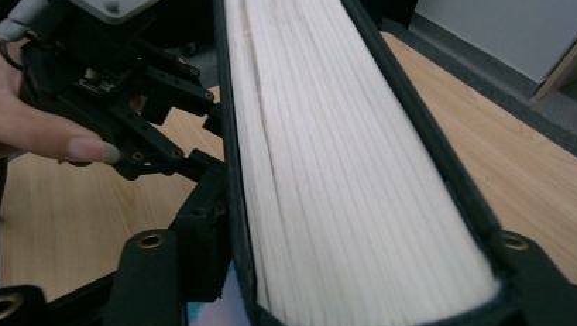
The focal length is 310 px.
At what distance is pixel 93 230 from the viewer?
1.010 feet

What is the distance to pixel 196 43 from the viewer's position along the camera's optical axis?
1499 millimetres

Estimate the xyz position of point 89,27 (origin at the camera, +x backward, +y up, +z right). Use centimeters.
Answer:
(-14.6, 6.5, -9.6)

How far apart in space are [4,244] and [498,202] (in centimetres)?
50.7

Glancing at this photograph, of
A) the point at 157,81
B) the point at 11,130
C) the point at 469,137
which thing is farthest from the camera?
the point at 469,137

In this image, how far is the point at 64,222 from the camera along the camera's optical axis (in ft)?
1.029

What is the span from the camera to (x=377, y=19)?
1.444 m

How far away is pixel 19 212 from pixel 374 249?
39.9 centimetres

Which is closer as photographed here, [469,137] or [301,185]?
[301,185]

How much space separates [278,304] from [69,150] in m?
0.148

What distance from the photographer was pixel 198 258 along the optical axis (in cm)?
7.1

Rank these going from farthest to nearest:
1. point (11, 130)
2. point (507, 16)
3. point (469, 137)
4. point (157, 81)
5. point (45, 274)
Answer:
point (507, 16) > point (469, 137) > point (45, 274) > point (157, 81) > point (11, 130)

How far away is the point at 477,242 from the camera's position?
67 mm

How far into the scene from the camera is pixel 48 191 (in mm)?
337

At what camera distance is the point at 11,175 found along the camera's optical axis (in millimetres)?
350

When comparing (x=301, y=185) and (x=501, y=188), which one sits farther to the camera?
(x=501, y=188)

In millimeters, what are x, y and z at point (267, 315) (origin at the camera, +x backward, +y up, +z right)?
(-61, -31, -4)

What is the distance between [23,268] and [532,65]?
1666mm

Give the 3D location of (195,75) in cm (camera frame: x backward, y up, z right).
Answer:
(-22.4, 6.4, -6.8)

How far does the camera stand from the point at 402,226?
7.0cm

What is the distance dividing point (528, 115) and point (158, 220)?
1475 millimetres

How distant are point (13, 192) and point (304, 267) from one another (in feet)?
1.354
